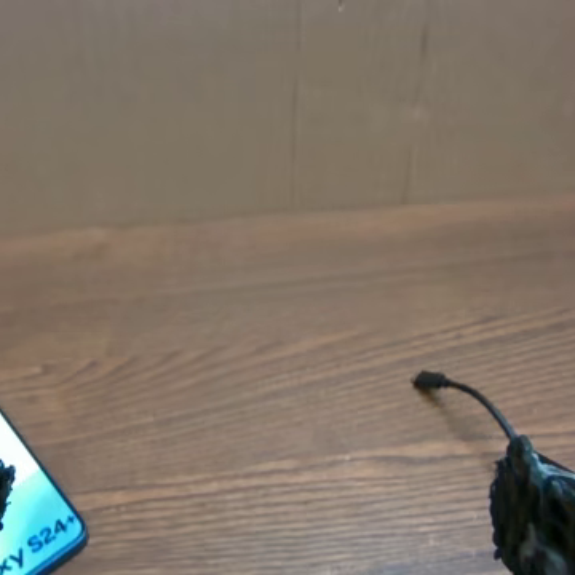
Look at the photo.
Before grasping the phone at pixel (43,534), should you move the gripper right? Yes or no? no
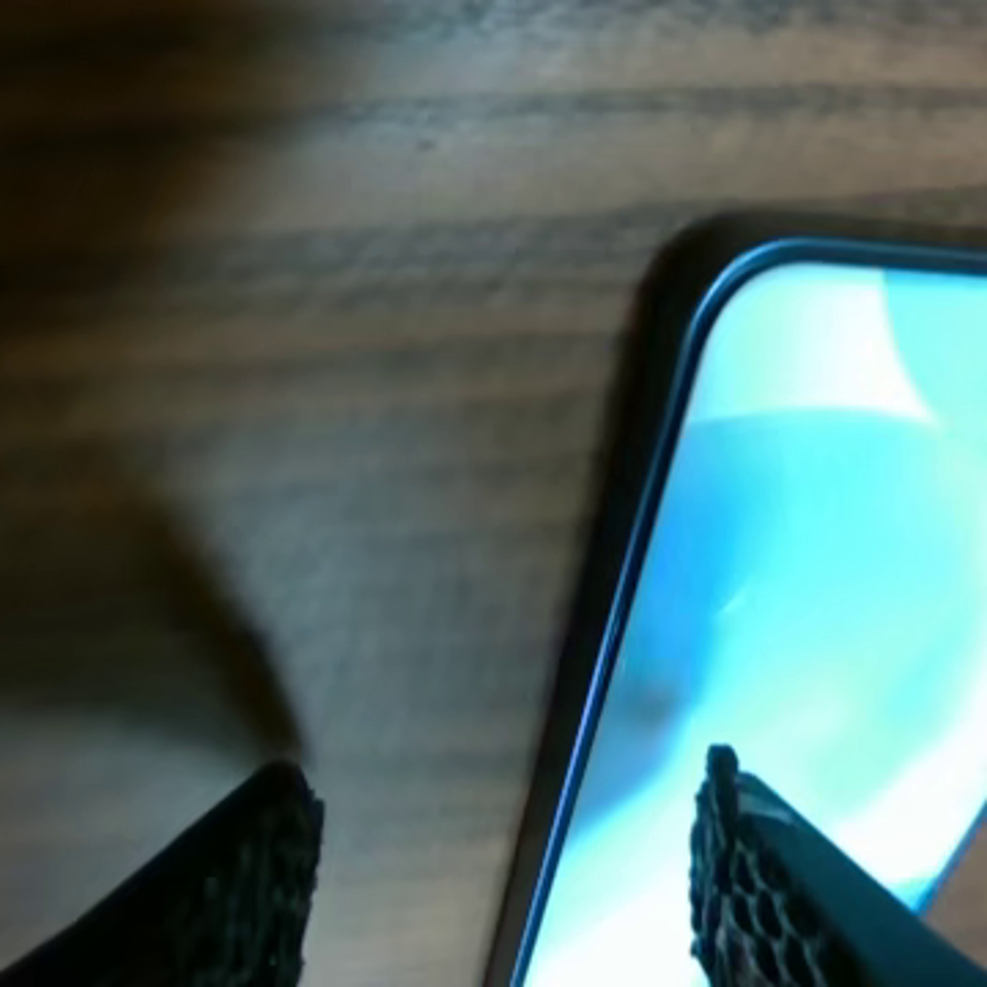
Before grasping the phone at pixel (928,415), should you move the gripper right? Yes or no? yes
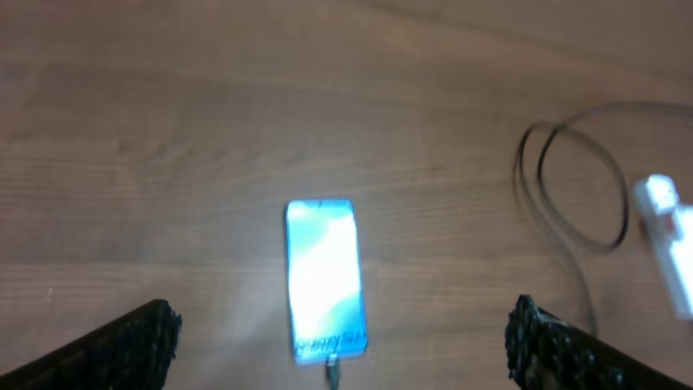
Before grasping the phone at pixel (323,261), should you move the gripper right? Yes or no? no
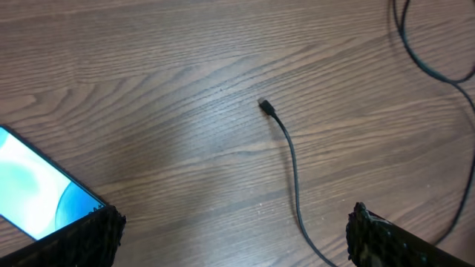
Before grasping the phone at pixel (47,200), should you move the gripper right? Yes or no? no
